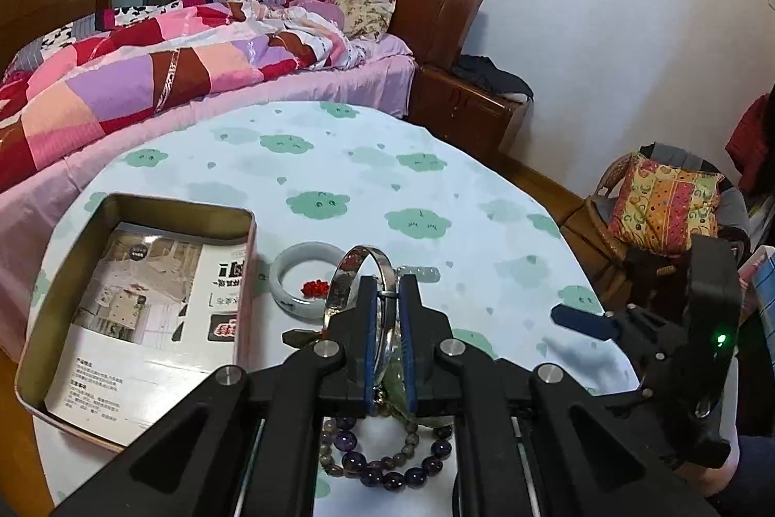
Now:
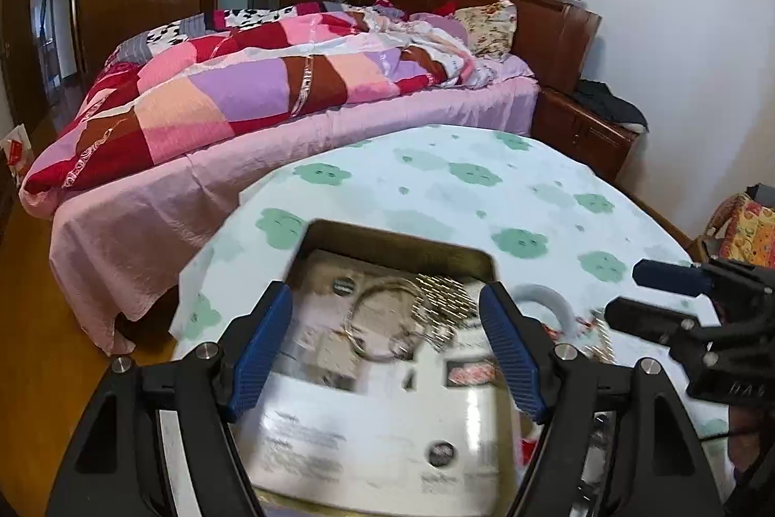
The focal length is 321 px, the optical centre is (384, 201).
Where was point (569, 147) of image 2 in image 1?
[447, 120]
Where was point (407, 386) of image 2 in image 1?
[176, 338]
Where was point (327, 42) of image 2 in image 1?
[198, 34]
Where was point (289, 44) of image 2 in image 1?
[162, 39]
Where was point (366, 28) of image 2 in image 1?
[242, 17]
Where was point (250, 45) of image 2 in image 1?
[125, 43]
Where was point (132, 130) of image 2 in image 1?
[18, 139]
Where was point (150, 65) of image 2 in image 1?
[38, 72]
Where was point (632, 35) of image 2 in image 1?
[517, 9]
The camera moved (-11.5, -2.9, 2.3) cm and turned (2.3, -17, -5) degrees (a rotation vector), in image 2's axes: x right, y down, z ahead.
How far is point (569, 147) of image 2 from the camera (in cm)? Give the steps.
Same point in image 1: (447, 120)
Lens distortion: too large to triangulate
Depth: about 135.2 cm
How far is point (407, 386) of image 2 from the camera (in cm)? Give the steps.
Same point in image 1: (176, 338)
Lens distortion: too large to triangulate
Depth: about 18.9 cm
